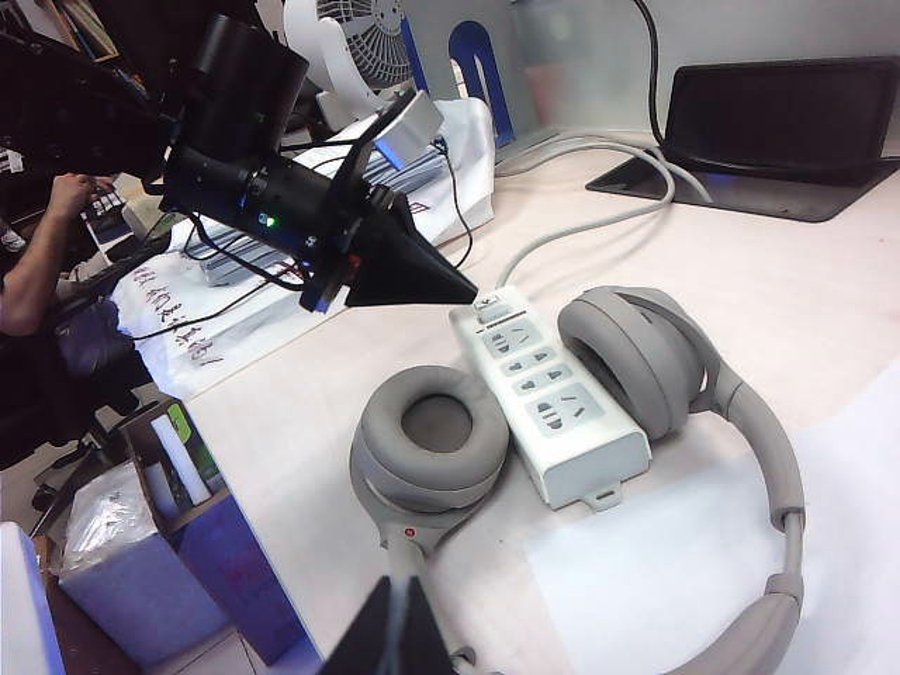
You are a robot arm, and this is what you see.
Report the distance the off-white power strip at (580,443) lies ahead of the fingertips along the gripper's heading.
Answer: 0.177 metres
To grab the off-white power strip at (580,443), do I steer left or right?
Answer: right
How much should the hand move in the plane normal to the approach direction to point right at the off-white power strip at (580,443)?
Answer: right by 0.065 metres; down by 0.126 metres
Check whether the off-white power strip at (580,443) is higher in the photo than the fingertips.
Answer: yes
